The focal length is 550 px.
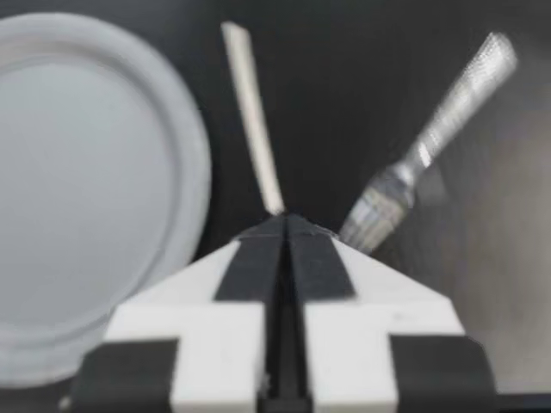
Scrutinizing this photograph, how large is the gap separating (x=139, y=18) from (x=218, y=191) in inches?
5.98

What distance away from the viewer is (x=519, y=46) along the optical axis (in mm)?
390

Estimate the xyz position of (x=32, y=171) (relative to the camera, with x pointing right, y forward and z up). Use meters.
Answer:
(-0.193, 0.407, 0.024)

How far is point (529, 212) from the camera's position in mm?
369

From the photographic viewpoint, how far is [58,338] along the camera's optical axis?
38.1 cm

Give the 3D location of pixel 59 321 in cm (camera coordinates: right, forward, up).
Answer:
(-16.4, 38.7, -8.3)

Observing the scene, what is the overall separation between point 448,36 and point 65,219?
1.009ft

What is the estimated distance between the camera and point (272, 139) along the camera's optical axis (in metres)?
0.396

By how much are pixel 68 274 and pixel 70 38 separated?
0.174 meters

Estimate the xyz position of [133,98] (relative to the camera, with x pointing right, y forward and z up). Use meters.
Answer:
(-0.118, 0.407, 0.078)

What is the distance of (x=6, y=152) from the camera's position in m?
0.410

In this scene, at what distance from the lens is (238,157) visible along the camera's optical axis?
0.397 meters

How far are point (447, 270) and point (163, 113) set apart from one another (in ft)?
0.745

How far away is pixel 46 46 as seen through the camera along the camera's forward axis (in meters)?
0.413

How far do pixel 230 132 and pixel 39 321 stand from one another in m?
0.191

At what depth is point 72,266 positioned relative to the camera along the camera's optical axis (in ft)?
1.289

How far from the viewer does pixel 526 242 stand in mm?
367

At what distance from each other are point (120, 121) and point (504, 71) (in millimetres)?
279
